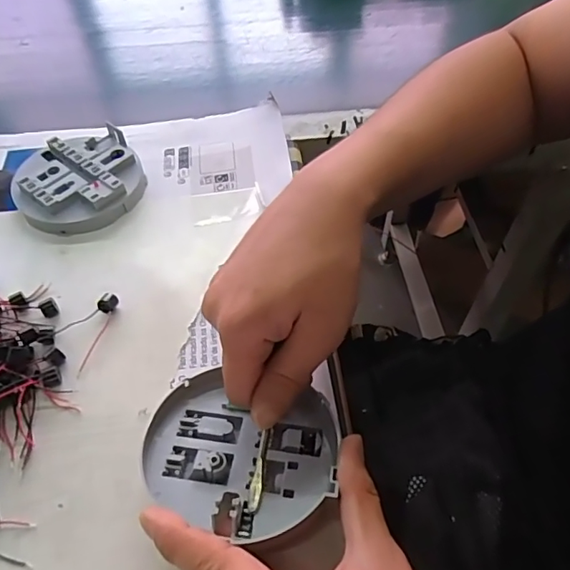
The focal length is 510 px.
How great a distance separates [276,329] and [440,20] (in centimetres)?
87.0

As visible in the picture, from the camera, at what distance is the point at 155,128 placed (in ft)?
1.561

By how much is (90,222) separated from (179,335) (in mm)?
123

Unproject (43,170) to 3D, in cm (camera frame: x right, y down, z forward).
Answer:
(-19.8, -9.4, 41.6)

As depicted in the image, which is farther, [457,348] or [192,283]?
[457,348]

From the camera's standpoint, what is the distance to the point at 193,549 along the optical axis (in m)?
0.220

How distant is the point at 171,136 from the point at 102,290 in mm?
179

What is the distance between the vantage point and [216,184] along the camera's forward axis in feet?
1.424

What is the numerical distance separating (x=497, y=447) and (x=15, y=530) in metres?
0.324

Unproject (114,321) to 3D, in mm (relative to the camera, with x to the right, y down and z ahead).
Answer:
(-118, 25, 350)

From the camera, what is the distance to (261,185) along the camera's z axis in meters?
0.420

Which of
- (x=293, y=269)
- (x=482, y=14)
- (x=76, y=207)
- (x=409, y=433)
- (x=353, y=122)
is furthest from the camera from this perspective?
(x=482, y=14)

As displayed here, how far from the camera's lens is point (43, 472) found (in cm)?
29.3

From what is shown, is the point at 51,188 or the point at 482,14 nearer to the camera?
the point at 51,188

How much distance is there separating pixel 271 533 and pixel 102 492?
106 mm

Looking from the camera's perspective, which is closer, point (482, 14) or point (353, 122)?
point (353, 122)

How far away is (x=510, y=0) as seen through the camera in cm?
89.9

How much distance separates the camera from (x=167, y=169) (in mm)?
446

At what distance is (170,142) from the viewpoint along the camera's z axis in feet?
1.529

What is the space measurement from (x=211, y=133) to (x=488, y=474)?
14.65 inches

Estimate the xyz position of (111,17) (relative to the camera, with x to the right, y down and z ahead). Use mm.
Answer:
(-209, -322, 611)

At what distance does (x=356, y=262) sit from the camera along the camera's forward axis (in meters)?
0.258

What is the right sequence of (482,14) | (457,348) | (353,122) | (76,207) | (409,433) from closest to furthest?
(76,207), (409,433), (353,122), (457,348), (482,14)
